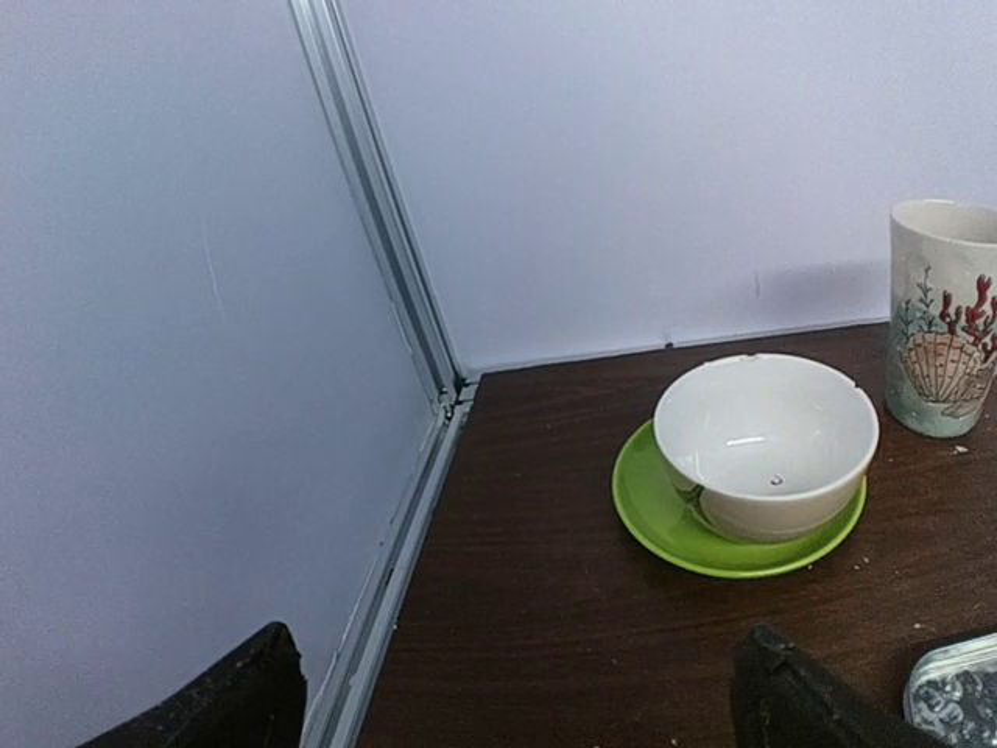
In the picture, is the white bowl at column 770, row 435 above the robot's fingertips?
Yep.
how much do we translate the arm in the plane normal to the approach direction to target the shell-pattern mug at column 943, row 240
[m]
0.227m right, 0.074m up.
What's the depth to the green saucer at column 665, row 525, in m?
Approx. 0.271m.
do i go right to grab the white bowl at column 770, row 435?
Yep.
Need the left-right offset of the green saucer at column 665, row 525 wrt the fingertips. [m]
0.082m right.
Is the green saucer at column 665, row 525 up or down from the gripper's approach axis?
Down.
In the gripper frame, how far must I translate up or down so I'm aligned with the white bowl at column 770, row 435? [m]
0.056m down.
